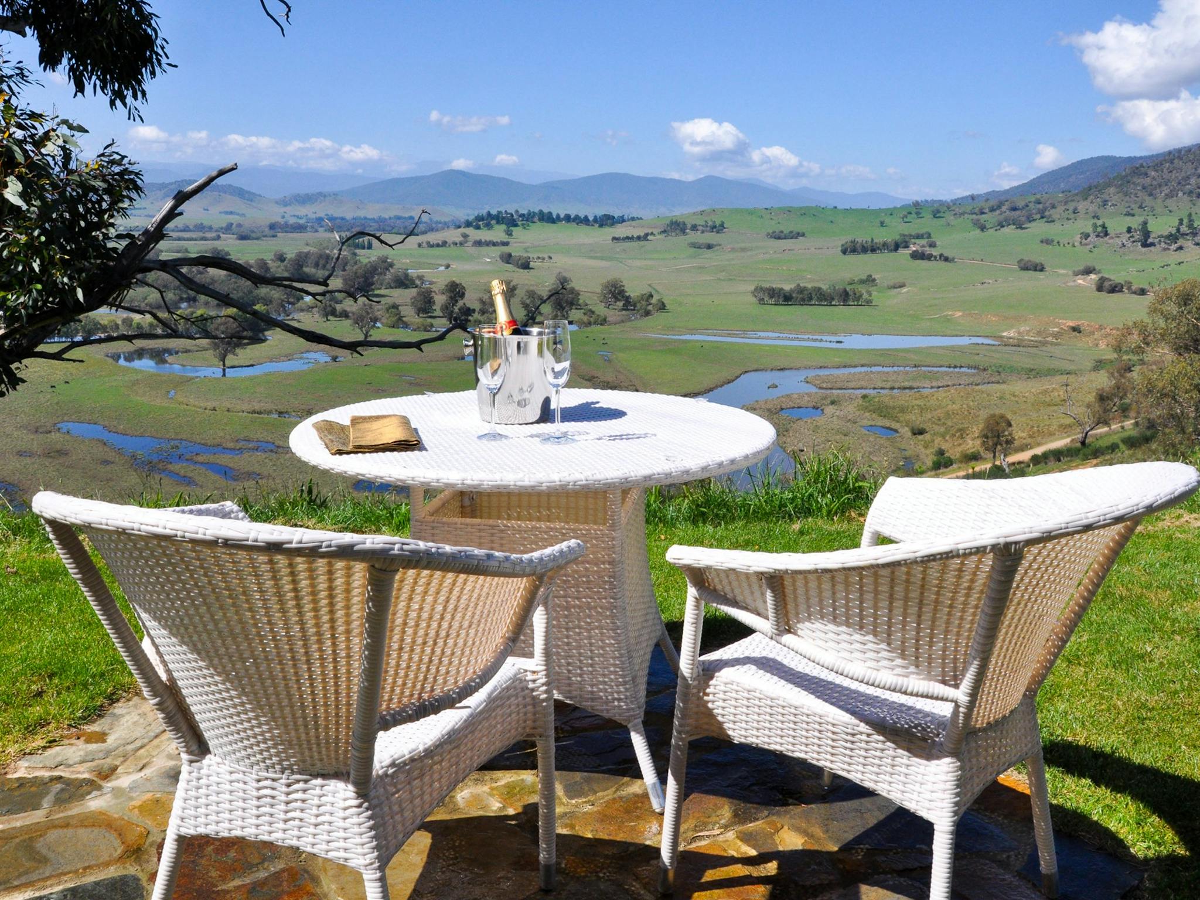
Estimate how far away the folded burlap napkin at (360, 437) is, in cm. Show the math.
Endpoints: (318, 436), (415, 431)
Actual size: about 19.9 cm
Size in pixels = sqrt((415 - 318)^2 + (436 - 431)^2) = 97 px
Focal length: about 890 px
Distance from the camera = focal length * actual size / size in pixels = 890 * 19.9 / 97 = 182.6 cm
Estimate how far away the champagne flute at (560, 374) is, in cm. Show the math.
Endpoints: (558, 319), (558, 443)
Actual size: about 27.6 cm
Size in pixels = 443 - 319 = 124 px
Distance from the camera = focal length * actual size / size in pixels = 890 * 27.6 / 124 = 198.1 cm
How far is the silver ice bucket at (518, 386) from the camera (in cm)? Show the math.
Endpoints: (521, 327), (521, 424)
Actual size: about 22.7 cm
Size in pixels = 424 - 327 = 97 px
Distance from the camera = focal length * actual size / size in pixels = 890 * 22.7 / 97 = 208.3 cm
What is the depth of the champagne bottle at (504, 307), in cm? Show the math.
Endpoints: (500, 279), (508, 335)
Actual size: about 13.1 cm
Size in pixels = sqrt((508 - 500)^2 + (335 - 279)^2) = 57 px
Distance from the camera = focal length * actual size / size in pixels = 890 * 13.1 / 57 = 204.5 cm
